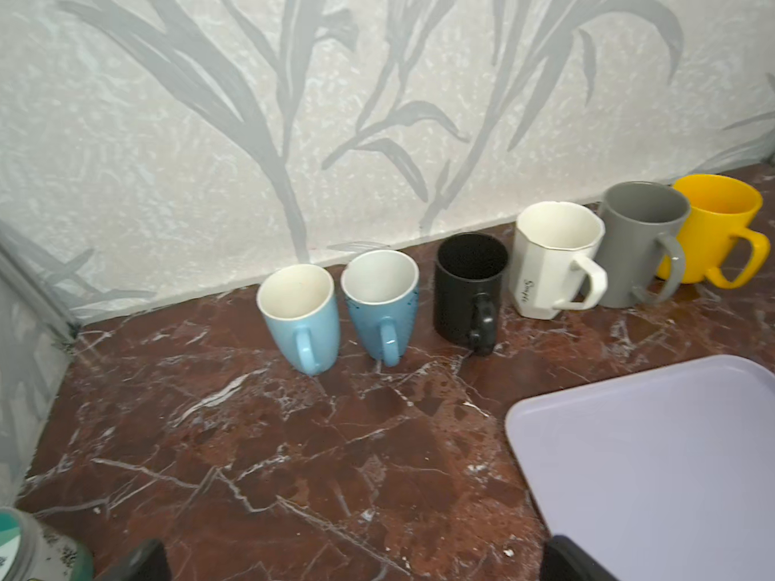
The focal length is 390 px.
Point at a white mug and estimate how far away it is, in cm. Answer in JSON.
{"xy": [560, 231], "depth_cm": 44.1}
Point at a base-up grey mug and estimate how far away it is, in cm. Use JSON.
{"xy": [644, 209], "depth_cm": 44.7}
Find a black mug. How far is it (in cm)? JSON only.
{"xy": [473, 257], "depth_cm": 45.4}
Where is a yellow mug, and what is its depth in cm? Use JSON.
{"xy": [724, 200], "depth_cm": 44.9}
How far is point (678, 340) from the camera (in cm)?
43.4
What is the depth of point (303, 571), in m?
0.337
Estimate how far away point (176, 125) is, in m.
0.472
